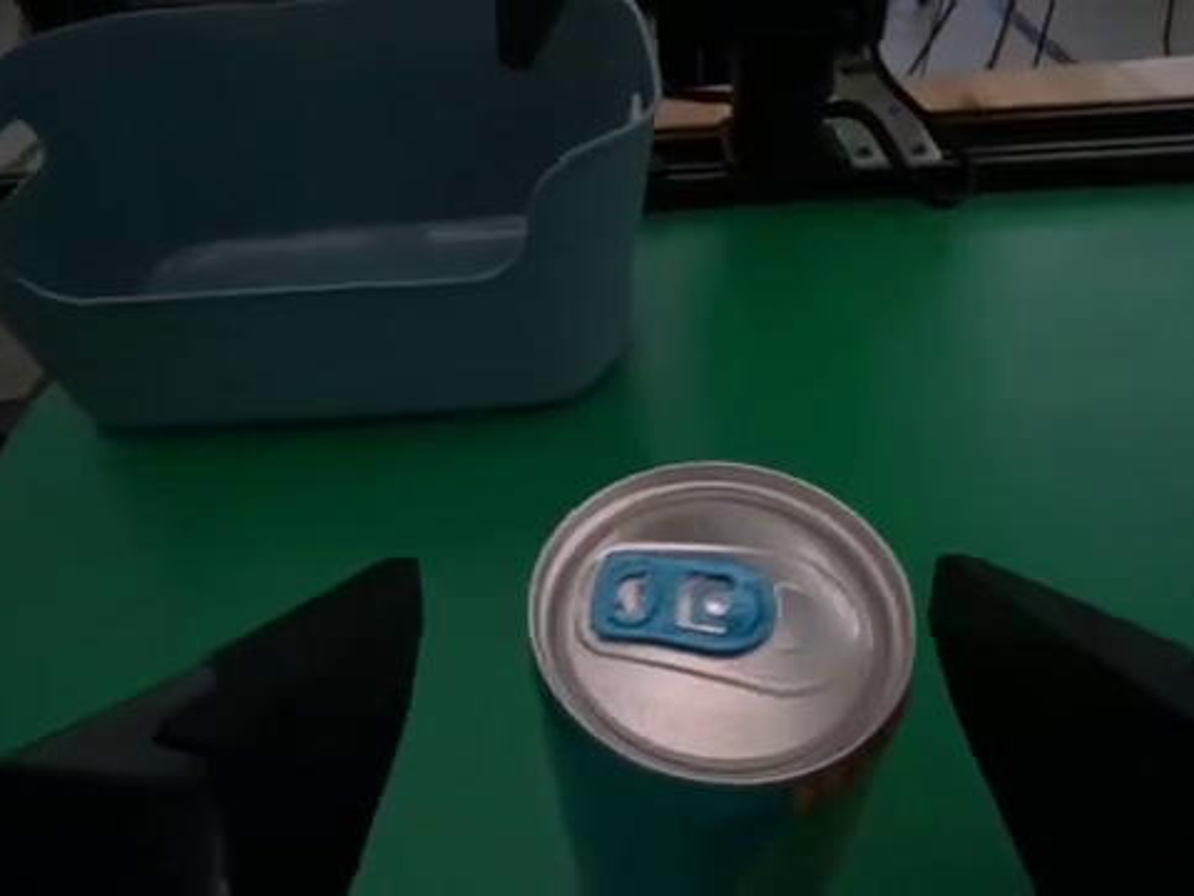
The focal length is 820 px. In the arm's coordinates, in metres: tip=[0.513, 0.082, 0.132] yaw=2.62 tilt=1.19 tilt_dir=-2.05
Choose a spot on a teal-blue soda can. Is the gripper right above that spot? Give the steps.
Teal-blue soda can: at (727, 623)
Spot straight below the gripper: (662, 600)
Gap right in the picture ≈ 0.008 m
Gap up in the picture ≈ -0.004 m
Picture right, in the arm's axes = (cos(yaw), sin(yaw)) = (cos(2.62), sin(2.62)) = (-0.867, 0.498)
Picture up, in the arm's axes = (-sin(yaw), cos(yaw)) = (-0.498, -0.867)
Move = gap right * picture right + gap up * picture up = 0.008 * (-0.867, 0.498) + (-0.004) * (-0.498, -0.867) = (-0.005, 0.007) m
Target = tip + move = (0.513, 0.082) + (-0.005, 0.007) = (0.508, 0.089) m
Length of the move = sqrt((-0.005)^2 + 0.007^2) = 0.009 m
Lined up (within 0.02 m)? 0.009 < 0.02, so yes
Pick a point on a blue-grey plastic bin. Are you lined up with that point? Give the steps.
Blue-grey plastic bin: at (312, 235)
Spot straight below the gripper: (662, 600)
Gap right in the picture ≈ -0.176 m
Gap up in the picture ≈ 0.350 m
Picture right, in the arm's axes = (cos(yaw), sin(yaw)) = (cos(2.62), sin(2.62)) = (-0.867, 0.498)
Picture up, in the arm's axes = (-sin(yaw), cos(yaw)) = (-0.498, -0.867)
Move = gap right * picture right + gap up * picture up = -0.176 * (-0.867, 0.498) + 0.350 * (-0.498, -0.867) = (-0.022, -0.391) m
Target = tip + move = (0.513, 0.082) + (-0.022, -0.391) = (0.491, -0.309) m
Length of the move = sqrt((-0.022)^2 + (-0.391)^2) = 0.392 m
Lined up (within 0.02 m)? 0.392 >= 0.02, so no
